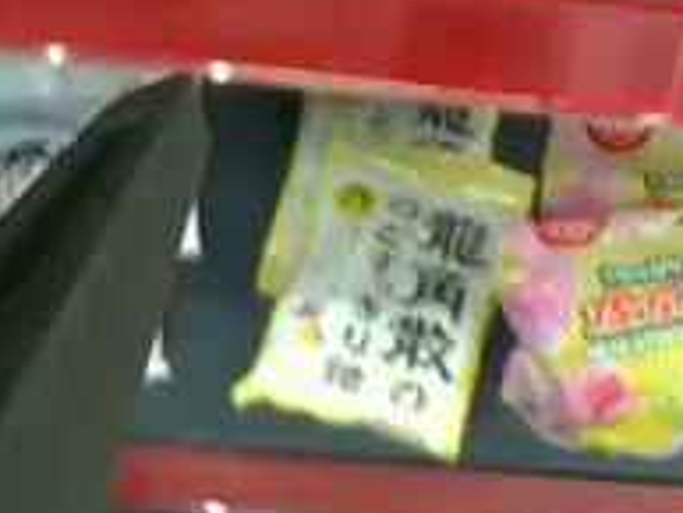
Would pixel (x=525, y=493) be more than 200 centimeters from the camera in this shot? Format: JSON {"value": false}
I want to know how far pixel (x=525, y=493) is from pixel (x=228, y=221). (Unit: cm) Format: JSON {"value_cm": 24.6}
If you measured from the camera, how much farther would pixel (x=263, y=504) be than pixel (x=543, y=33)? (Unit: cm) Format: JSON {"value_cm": 41.0}
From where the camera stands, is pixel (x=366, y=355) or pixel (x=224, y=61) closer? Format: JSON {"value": "pixel (x=224, y=61)"}
